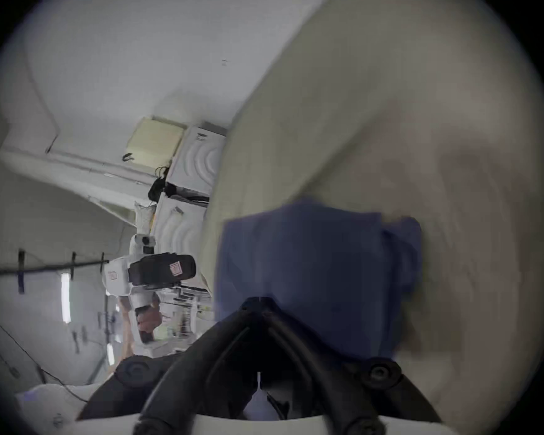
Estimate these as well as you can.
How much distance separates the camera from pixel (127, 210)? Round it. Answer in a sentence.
Pixel (127, 210) has a depth from the camera of 184 centimetres.
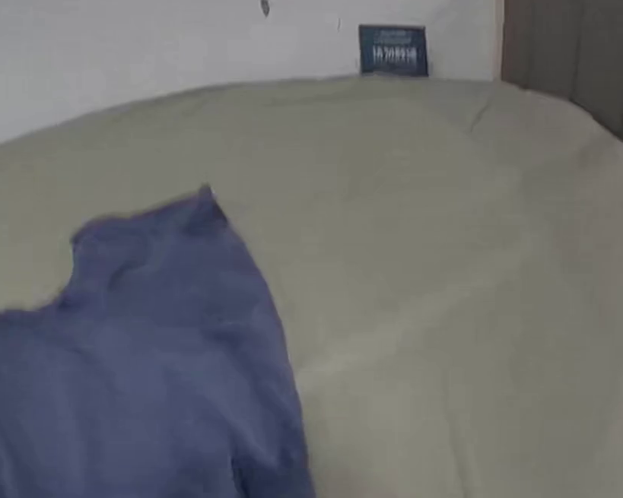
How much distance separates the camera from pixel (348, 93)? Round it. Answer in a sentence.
Pixel (348, 93) has a depth from the camera of 84 centimetres.
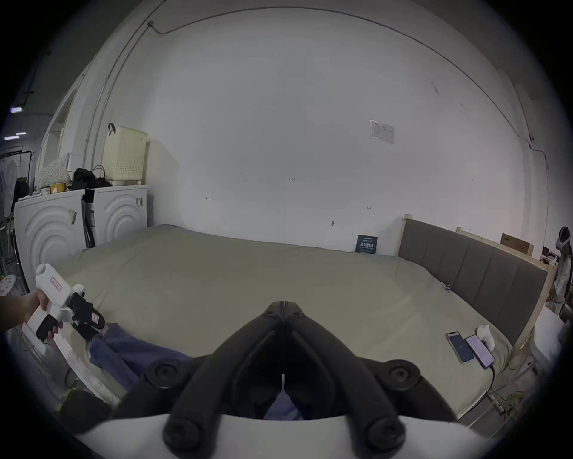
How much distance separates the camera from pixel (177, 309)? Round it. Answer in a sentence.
Pixel (177, 309) has a depth from the camera of 39 centimetres.
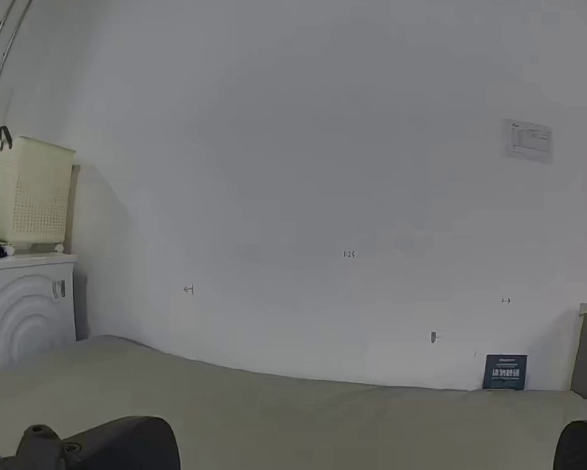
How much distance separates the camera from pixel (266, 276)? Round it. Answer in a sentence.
Pixel (266, 276) has a depth from the camera of 126 centimetres.
